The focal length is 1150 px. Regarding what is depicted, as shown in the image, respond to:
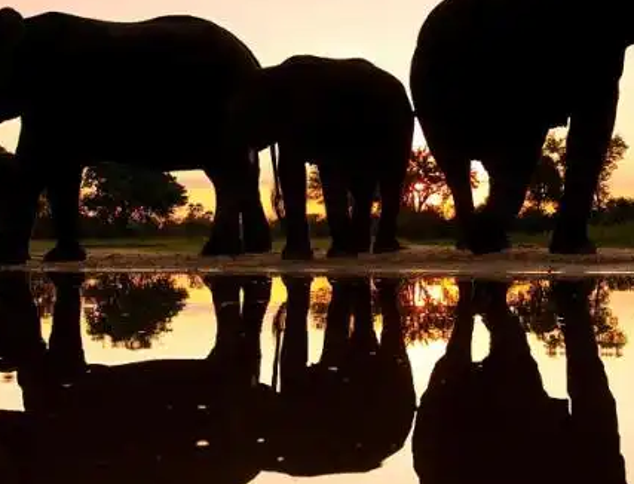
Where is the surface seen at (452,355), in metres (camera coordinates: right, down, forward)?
(0.65, 0.55, 5.51)

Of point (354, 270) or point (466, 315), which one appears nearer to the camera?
point (466, 315)

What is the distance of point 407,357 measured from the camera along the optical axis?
18.0 ft

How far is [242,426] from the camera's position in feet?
12.2

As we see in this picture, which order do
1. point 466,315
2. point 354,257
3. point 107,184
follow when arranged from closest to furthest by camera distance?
point 466,315, point 354,257, point 107,184

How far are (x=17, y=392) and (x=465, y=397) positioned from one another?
1727 mm

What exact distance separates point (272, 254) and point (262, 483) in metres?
13.9

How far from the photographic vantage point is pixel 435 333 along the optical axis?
6541 millimetres

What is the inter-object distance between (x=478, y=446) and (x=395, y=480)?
46 cm

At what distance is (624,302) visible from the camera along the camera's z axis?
8513mm

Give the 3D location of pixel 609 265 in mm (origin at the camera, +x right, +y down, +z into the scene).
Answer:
(3380, 266, 13188)

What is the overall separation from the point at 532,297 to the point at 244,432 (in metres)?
5.56

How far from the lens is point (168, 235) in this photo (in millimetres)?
38461

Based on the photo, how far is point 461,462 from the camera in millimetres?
3169

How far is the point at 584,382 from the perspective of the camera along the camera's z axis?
15.1 ft

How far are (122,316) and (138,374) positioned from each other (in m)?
3.01

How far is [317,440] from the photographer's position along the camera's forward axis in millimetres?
3530

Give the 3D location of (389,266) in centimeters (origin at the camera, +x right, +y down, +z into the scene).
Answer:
(89, 30, 1395)

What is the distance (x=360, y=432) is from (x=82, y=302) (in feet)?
19.2

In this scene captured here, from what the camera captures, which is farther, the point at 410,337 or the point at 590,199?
the point at 590,199

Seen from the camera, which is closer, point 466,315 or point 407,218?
point 466,315

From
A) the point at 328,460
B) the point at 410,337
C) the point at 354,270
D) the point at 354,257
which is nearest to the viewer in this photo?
the point at 328,460

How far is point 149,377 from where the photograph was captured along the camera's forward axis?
4.86m
